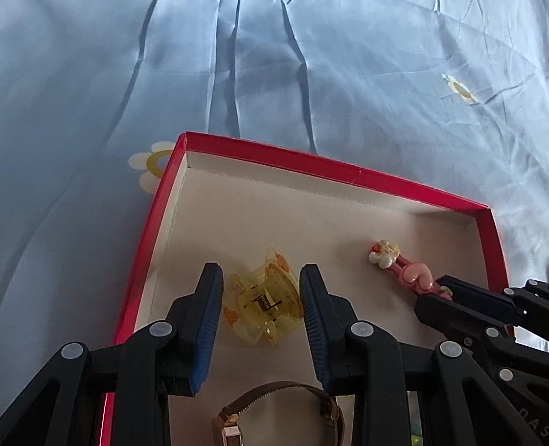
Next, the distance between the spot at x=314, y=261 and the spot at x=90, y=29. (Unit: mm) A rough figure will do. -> 277mm
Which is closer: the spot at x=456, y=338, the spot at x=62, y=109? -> the spot at x=456, y=338
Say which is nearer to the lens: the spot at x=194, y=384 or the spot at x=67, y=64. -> the spot at x=194, y=384
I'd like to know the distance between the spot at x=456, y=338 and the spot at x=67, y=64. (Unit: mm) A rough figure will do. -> 341mm
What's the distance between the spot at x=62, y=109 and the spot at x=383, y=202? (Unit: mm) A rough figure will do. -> 236mm
